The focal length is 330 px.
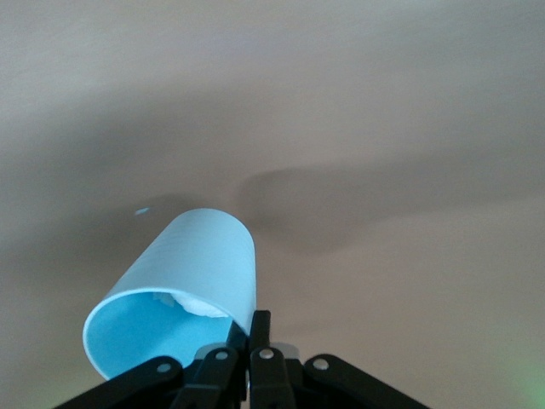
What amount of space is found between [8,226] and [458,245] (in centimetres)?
39.6

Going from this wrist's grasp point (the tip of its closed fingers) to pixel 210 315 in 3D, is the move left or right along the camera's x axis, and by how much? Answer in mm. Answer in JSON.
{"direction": "left", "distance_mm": 30}

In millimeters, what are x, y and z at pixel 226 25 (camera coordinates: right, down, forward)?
(-32, -120, 218)

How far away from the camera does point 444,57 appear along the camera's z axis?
22.5 cm

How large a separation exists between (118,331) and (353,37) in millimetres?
227

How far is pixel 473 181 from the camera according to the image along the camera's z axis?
26.4cm

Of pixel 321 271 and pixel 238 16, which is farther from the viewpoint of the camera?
pixel 321 271

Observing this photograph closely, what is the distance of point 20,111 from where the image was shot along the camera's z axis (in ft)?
0.794

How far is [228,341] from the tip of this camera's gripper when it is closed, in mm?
34

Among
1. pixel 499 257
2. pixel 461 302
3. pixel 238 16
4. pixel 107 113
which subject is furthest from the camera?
pixel 461 302

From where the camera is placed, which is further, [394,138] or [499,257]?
[499,257]

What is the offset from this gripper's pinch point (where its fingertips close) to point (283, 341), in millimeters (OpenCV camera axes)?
(20, 81, 177)

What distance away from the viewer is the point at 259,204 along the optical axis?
27.5 centimetres

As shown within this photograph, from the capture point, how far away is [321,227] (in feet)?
0.930

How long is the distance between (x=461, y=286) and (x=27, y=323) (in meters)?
0.432

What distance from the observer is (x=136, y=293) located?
184mm

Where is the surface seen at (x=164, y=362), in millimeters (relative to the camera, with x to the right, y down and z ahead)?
(-37, 53, 110)

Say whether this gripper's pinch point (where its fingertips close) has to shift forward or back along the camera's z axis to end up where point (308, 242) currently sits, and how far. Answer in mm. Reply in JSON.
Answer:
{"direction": "forward", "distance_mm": 126}

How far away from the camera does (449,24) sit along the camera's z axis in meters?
0.216

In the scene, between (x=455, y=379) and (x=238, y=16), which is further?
(x=455, y=379)

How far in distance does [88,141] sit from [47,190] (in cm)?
6.2

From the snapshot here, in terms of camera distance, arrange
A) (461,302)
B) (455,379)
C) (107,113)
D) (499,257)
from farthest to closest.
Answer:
1. (455,379)
2. (461,302)
3. (499,257)
4. (107,113)

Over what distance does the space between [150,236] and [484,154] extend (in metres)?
0.282

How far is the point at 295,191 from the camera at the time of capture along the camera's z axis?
0.269 m

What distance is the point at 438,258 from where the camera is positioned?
296 millimetres

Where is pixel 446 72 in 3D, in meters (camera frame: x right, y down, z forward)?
(0.121, -0.093, 0.229)

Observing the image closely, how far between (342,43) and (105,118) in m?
0.179
